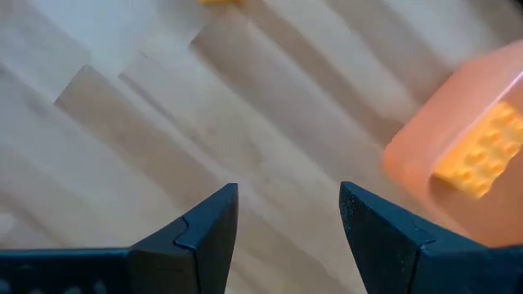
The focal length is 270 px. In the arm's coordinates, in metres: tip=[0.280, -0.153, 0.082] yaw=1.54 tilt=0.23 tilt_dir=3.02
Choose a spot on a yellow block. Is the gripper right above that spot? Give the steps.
Yellow block: at (479, 155)
Spot straight below the gripper: (278, 155)
Offset right in the picture ≈ 0.142 m
Offset up in the picture ≈ 0.002 m
Picture right, in the arm's axes = (cos(yaw), sin(yaw)) = (cos(1.54), sin(1.54)) = (0.031, 1.000)
Picture up, in the arm's axes = (-sin(yaw), cos(yaw)) = (-1.000, 0.031)
Move = offset right × picture right + offset up × picture up = 0.142 × (0.031, 1.000) + 0.002 × (-1.000, 0.031) = (0.002, 0.142) m
Goal = tip + move = (0.280, -0.153) + (0.002, 0.142) = (0.282, -0.011) m
Distance to move = √(0.002² + 0.142²) = 0.142 m
Lined up (within 0.02 m)? 0.142 ≥ 0.02, so no
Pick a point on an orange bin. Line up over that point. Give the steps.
Orange bin: at (425, 147)
Spot straight below the gripper: (278, 155)
Offset right in the picture ≈ 0.086 m
Offset up in the picture ≈ 0.012 m
Picture right, in the arm's axes = (cos(yaw), sin(yaw)) = (cos(1.54), sin(1.54)) = (0.031, 1.000)
Picture up, in the arm's axes = (-sin(yaw), cos(yaw)) = (-1.000, 0.031)
Move = offset right × picture right + offset up × picture up = 0.086 × (0.031, 1.000) + 0.012 × (-1.000, 0.031) = (-0.009, 0.086) m
Goal = tip + move = (0.280, -0.153) + (-0.009, 0.086) = (0.271, -0.067) m
Distance to move = √((-0.009)² + 0.086²) = 0.086 m
Lined up already (within 0.02 m)? 0.086 ≥ 0.02, so no
